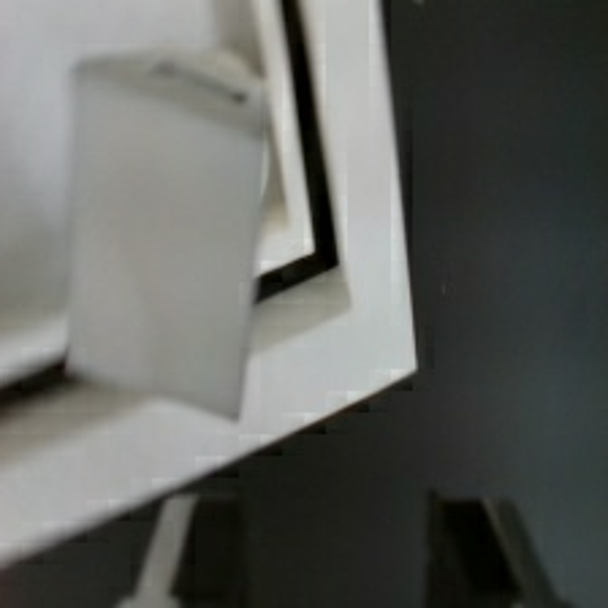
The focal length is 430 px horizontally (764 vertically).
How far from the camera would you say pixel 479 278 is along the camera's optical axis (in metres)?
0.180

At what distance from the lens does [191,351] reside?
7.4 centimetres

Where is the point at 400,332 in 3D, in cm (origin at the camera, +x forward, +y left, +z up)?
(14.9, -3.2, -0.7)

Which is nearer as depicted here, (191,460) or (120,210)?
(120,210)

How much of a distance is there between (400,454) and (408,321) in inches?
2.21

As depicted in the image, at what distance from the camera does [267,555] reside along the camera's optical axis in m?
0.195

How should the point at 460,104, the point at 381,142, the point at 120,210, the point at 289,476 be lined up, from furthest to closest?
the point at 289,476 > the point at 460,104 > the point at 381,142 > the point at 120,210

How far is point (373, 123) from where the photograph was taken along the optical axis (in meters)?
0.134

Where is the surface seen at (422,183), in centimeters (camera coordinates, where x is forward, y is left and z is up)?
(17.0, -4.5, 2.6)

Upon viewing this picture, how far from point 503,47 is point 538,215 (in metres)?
0.043

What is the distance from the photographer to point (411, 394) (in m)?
0.187

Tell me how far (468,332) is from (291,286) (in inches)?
3.09

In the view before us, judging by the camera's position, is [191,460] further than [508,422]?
No

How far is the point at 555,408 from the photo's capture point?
0.195 m

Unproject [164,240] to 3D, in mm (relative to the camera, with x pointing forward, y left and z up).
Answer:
(70, 24, 5)

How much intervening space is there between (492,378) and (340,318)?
0.084 meters

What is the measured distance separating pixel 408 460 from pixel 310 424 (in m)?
0.046

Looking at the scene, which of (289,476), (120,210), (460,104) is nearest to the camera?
(120,210)

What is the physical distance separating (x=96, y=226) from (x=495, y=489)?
18.7cm

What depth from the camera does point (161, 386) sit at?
0.074 m

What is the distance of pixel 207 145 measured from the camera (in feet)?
0.223

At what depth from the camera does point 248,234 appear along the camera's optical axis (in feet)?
0.232

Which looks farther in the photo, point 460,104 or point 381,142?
point 460,104
